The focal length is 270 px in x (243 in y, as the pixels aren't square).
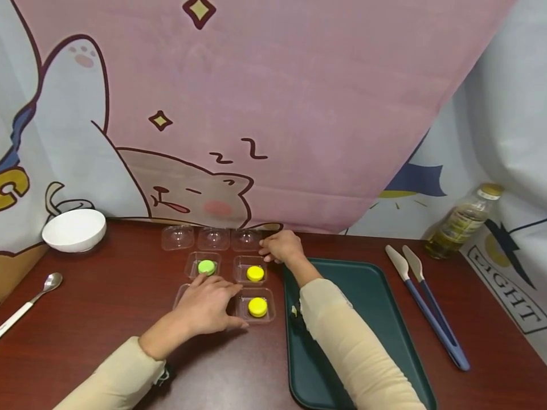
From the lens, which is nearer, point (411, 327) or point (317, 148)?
point (317, 148)

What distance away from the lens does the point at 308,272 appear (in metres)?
0.47

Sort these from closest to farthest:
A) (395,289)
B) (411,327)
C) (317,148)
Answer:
(317,148) < (411,327) < (395,289)

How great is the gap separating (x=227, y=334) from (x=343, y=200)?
14.35 inches

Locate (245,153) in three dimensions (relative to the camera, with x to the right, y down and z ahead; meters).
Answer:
(-0.050, -0.103, 0.476)

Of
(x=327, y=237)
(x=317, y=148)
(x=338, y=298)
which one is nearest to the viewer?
(x=338, y=298)

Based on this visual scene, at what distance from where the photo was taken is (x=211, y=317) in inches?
15.80

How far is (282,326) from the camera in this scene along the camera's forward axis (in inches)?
19.91

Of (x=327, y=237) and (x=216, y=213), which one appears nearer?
(x=216, y=213)

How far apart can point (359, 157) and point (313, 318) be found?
0.30 metres

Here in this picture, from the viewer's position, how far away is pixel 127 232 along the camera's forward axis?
632mm

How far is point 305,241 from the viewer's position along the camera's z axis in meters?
0.80

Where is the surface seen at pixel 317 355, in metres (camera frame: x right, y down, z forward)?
(0.074, 0.285, 0.471)

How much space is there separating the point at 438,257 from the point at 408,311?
21.4 cm

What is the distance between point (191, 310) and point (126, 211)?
381 millimetres

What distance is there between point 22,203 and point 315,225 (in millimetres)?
611

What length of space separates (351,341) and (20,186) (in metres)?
0.62

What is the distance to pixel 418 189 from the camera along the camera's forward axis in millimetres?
602

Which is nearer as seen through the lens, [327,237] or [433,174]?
[433,174]

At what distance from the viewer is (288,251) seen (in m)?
0.52

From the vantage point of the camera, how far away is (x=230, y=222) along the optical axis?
2.132 feet

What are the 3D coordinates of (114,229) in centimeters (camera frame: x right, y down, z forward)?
(-40.7, 6.9, 64.1)

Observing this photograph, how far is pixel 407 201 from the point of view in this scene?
2.157 ft
